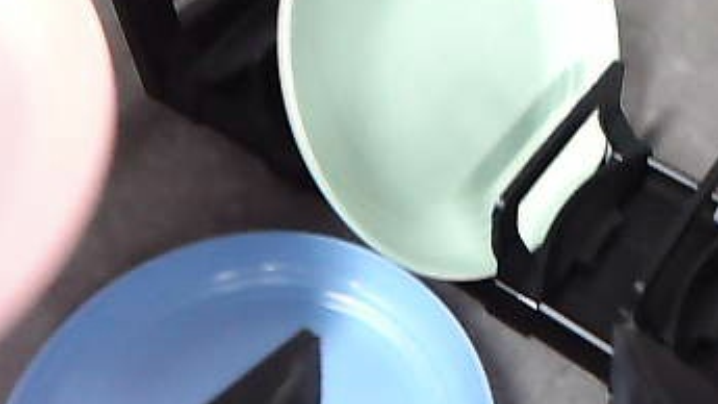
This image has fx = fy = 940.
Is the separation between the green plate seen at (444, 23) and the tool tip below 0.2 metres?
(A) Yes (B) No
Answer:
B
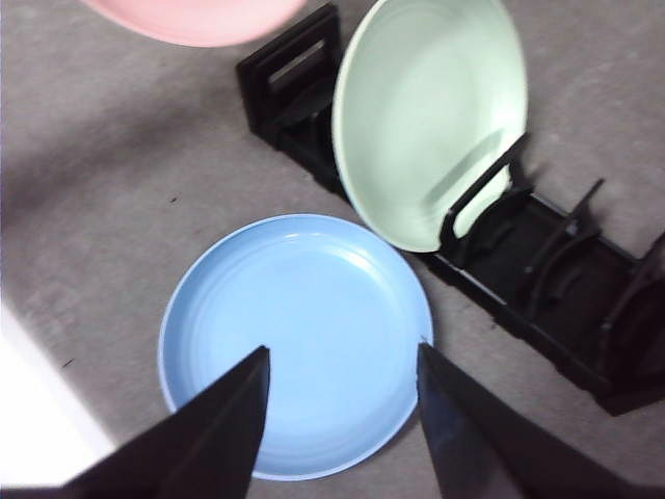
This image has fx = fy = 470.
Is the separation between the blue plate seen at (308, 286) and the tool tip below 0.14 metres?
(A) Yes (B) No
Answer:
B
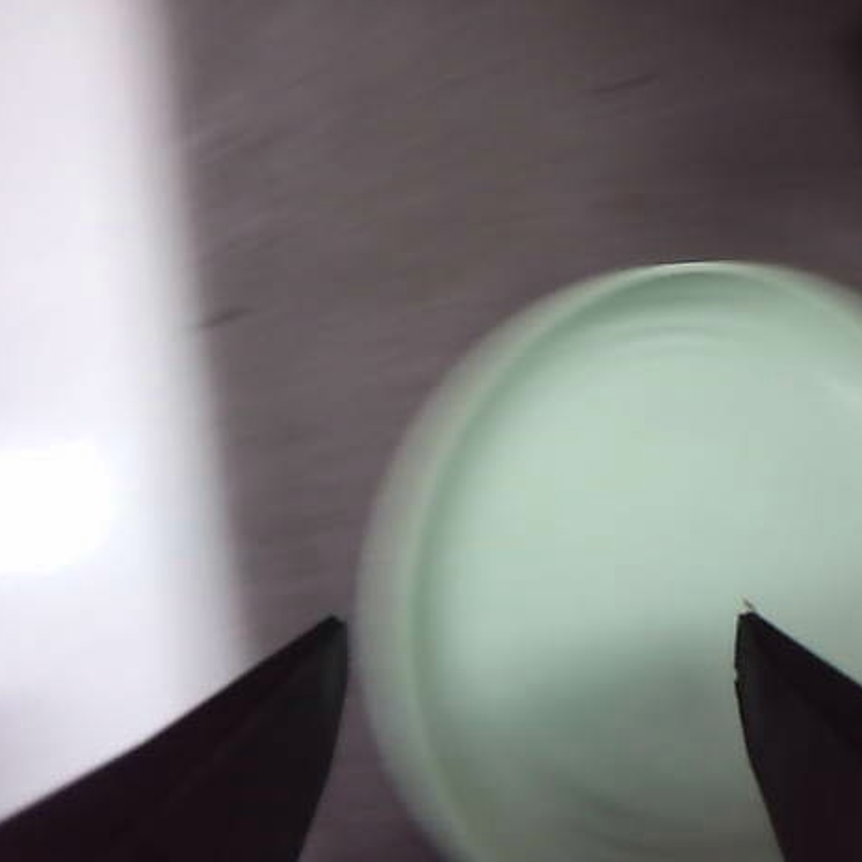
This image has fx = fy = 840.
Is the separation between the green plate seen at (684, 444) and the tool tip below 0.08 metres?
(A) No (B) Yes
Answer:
A
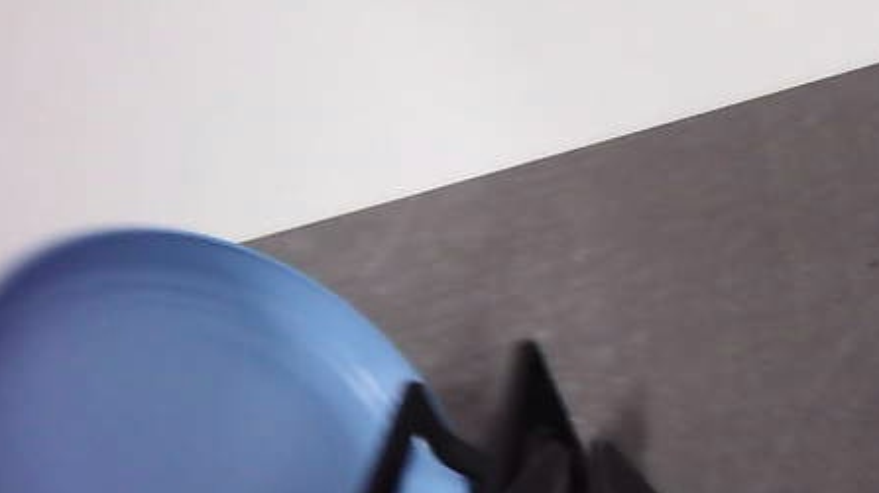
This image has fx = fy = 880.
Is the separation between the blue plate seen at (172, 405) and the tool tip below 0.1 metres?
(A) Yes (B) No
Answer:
B
